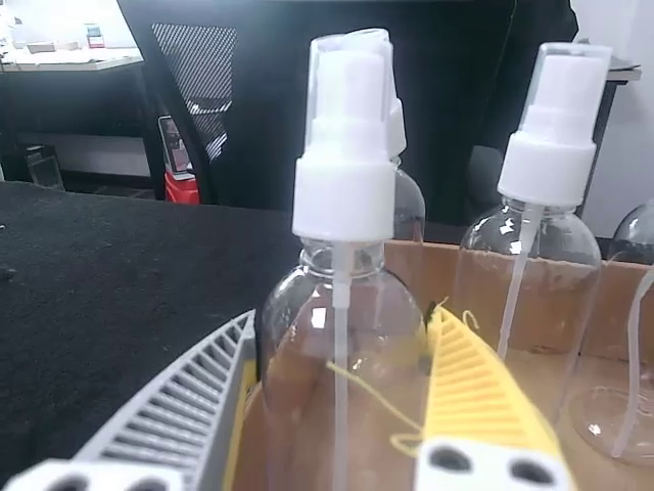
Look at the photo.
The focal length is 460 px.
(1) Estimate depth: the spot at pixel 89,100. Reply in plain English.
Solution: The camera is separated from the spot at pixel 89,100 by 181.0 cm.
(2) Along the viewing direction, how far away is the spot at pixel 118,93? Reply in plain English.
Solution: In this image, the depth of the spot at pixel 118,93 is roughly 177.2 cm.
(3) How far off is the spot at pixel 511,407 from whoever took this picture? Reply in plain English.
Solution: The range from the camera to the spot at pixel 511,407 is 8.8 cm.
(4) Is the spot at pixel 140,273 or is the spot at pixel 578,270 the farther one from the camera? Reply in plain English.
Solution: For the spot at pixel 140,273 versus the spot at pixel 578,270, the deeper object is the spot at pixel 140,273.
(5) Measure how far the spot at pixel 403,253 and the spot at pixel 229,152 are from each other. Reply in plain English.
Solution: The spot at pixel 403,253 and the spot at pixel 229,152 sit about 46.7 cm from each other.
(6) Which object has the greater depth, the spot at pixel 229,152 or the spot at pixel 403,253? Reply in plain English.
Solution: Depth comparison of the spot at pixel 229,152 and the spot at pixel 403,253: the farther is the spot at pixel 229,152.
(7) If I drew a straight line from the spot at pixel 578,270 to the spot at pixel 140,273, how long would it be? Reply in plain English.
Solution: As the crow flies, the spot at pixel 578,270 to the spot at pixel 140,273 is 24.8 cm.
